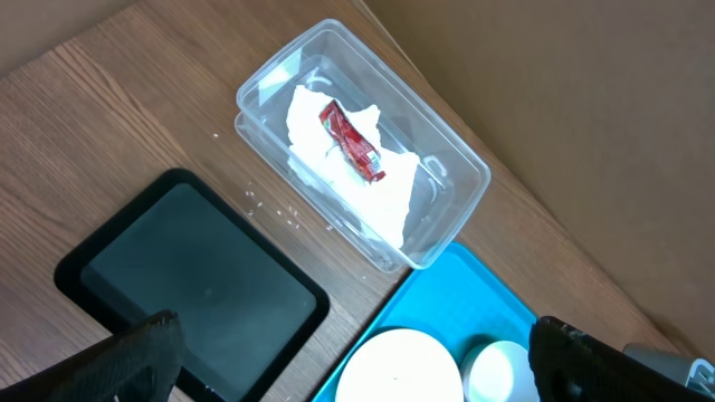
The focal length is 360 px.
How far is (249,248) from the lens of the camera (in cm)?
48.6

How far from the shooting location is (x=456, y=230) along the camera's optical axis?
47.1cm

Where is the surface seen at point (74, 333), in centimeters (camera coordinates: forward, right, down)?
(40.9, -32.5, 15.0)

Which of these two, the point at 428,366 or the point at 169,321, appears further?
the point at 428,366

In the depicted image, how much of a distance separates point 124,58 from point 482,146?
571 millimetres

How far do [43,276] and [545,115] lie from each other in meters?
0.679

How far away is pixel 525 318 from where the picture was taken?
0.595 meters

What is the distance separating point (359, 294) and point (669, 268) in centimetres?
49.0

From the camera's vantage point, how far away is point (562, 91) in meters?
0.481

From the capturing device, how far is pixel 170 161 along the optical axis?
481mm

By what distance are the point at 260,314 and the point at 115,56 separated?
15.70 inches

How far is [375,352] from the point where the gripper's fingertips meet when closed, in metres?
0.443

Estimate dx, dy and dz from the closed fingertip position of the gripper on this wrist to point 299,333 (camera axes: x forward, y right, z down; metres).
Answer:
(0.389, -0.078, 0.142)

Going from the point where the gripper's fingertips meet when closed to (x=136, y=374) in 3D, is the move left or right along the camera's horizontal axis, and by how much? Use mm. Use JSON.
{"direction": "left", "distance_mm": 46}

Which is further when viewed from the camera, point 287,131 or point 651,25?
point 287,131

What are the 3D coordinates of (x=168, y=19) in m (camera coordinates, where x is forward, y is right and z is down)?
(0.518, -0.276, -0.263)

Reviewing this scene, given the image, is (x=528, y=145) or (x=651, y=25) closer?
(x=651, y=25)

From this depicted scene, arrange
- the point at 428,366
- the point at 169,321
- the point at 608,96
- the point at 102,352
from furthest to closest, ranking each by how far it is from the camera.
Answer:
the point at 428,366, the point at 608,96, the point at 169,321, the point at 102,352

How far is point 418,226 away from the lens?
572mm

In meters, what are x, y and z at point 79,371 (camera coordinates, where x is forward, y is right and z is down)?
(0.062, -0.048, 0.029)

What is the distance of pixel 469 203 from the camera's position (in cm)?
49.2

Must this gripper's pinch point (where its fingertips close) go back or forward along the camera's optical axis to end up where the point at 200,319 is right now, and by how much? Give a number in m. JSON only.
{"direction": "forward", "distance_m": 0.355}

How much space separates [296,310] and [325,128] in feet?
0.868

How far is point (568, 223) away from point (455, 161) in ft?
0.916

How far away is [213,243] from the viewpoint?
0.473m

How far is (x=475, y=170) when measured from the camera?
1.706ft

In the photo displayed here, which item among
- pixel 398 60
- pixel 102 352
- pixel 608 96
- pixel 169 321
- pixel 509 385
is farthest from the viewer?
pixel 398 60
